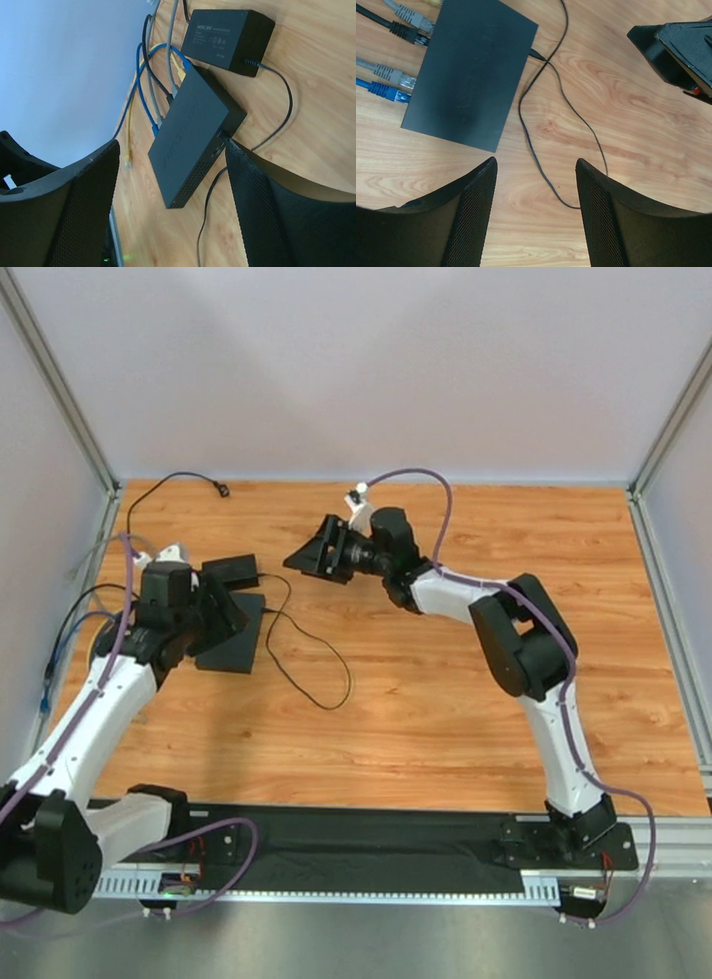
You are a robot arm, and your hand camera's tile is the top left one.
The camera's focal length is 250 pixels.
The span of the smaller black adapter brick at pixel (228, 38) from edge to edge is 5.7 cm.
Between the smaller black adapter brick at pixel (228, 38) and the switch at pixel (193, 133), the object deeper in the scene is the switch.
